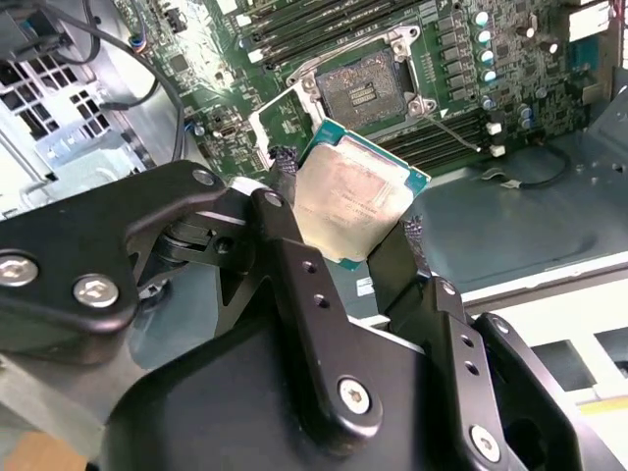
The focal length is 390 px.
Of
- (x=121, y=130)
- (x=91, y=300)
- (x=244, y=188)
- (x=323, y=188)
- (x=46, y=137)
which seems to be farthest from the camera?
(x=121, y=130)

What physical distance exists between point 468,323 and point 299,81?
231 millimetres

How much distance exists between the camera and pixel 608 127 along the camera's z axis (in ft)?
0.815

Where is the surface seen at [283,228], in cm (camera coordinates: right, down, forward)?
(-0.7, -0.1, 10.0)

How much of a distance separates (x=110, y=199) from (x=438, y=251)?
231 mm

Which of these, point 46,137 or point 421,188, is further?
point 46,137

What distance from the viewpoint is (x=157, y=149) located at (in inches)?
13.76

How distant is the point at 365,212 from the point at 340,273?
148 mm

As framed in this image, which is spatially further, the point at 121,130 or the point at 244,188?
the point at 121,130

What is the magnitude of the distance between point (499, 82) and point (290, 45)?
160mm

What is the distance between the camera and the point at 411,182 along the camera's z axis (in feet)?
0.470

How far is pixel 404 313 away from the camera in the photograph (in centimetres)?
12.3

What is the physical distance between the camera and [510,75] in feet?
0.949

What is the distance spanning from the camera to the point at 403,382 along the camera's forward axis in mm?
80

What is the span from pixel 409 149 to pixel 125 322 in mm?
297

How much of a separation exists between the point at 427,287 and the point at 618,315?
0.174 metres

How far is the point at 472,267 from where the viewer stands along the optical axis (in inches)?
9.68

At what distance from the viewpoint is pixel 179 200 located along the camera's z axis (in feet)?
0.296

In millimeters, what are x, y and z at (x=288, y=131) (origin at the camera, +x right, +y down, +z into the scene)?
(-19, -84, 321)

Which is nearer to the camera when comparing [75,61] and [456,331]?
[456,331]

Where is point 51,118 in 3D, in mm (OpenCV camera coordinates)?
(-182, -81, 269)

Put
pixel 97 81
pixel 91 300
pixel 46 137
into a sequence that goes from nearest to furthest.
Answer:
pixel 91 300
pixel 46 137
pixel 97 81

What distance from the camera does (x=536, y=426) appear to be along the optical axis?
0.089m
